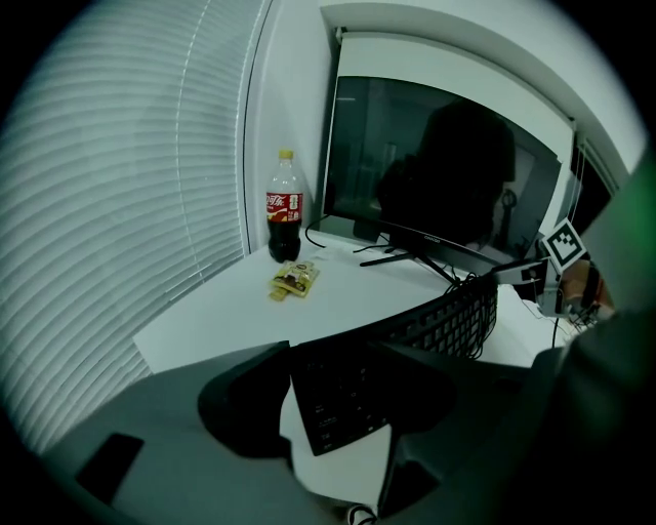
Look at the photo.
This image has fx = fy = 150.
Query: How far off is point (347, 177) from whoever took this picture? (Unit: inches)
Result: That's 14.4 inches.
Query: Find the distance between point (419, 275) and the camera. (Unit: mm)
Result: 402 millimetres, roughly.
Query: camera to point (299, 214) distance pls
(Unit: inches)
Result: 13.2 inches from the camera.
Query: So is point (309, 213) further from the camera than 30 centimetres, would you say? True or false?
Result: true
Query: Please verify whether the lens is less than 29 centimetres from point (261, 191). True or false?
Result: false
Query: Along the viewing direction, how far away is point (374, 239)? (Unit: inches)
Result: 20.6 inches or so.
